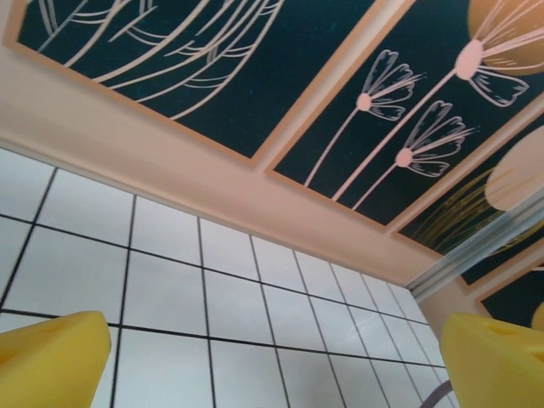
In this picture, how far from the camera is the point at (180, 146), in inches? approx. 18.7 in
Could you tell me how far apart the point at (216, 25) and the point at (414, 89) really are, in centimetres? approx. 29.9 cm
